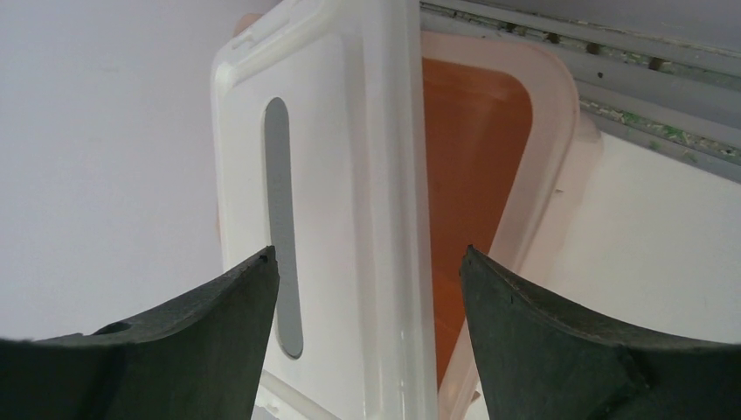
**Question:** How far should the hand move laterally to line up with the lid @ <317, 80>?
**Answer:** left by 2.8 centimetres

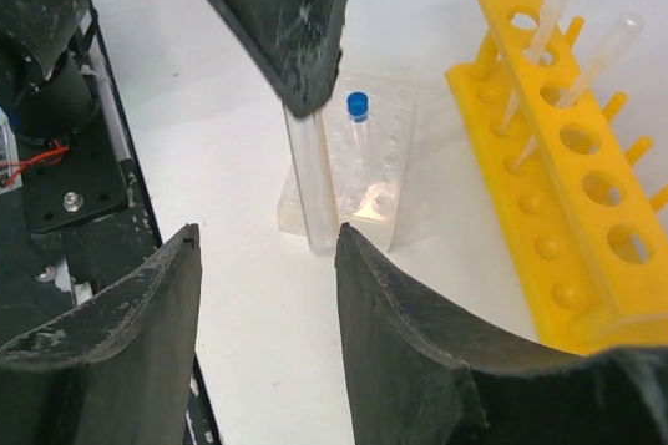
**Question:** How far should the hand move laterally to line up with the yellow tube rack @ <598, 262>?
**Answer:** right by 15.7 centimetres

